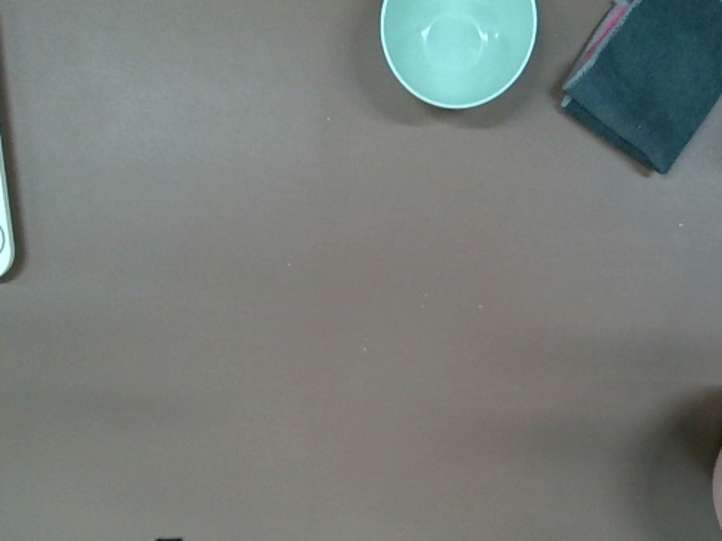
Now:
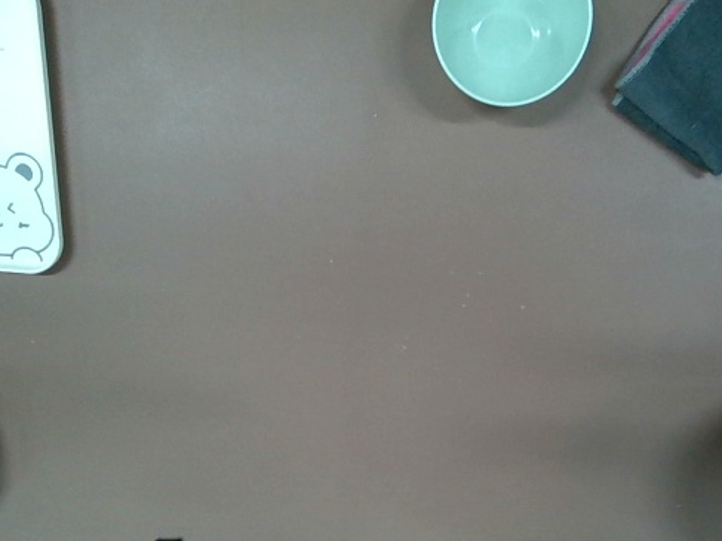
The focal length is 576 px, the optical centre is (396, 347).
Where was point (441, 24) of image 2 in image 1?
[389, 28]
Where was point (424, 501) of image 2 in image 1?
[389, 502]
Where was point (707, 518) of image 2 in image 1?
[666, 508]
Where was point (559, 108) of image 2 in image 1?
[510, 110]
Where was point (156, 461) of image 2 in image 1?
[117, 470]
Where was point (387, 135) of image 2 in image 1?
[341, 138]
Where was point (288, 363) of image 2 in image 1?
[248, 368]
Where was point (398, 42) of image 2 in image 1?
[349, 45]
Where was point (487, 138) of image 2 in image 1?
[440, 140]
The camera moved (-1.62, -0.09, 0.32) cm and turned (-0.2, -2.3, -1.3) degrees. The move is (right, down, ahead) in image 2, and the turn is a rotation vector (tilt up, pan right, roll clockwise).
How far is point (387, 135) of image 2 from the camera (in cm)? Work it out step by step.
In image 1: (341, 138)
Lens distortion: small
Without the rotation = (341, 138) rotated by (0.2, 2.3, 1.3) degrees = (369, 135)
Disparity in x = 369 − 387 = -18 px
Pixels from centre = 369 − 396 = -27 px
Depth = (focal length × move right − pixels from centre × move ahead) ÷ disparity = (576 × (-1.62) − (-27) × 0.32) ÷ (-18) = (-933.12 − (-8.64)) ÷ (-18) = -924.48 ÷ (-18) = 51.4 cm
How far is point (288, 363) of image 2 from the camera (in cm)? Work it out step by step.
In image 1: (248, 368)
Lens distortion: small
Without the rotation = (248, 368) rotated by (0.2, 2.3, 1.3) degrees = (272, 363)
Disparity in x = 272 − 288 = -16 px
Pixels from centre = 272 − 396 = -124 px
Depth = (focal length × move right − pixels from centre × move ahead) ÷ disparity = (576 × (-1.62) − (-124) × 0.32) ÷ (-16) = (-933.12 − (-39.68)) ÷ (-16) = -893.44 ÷ (-16) = 55.8 cm
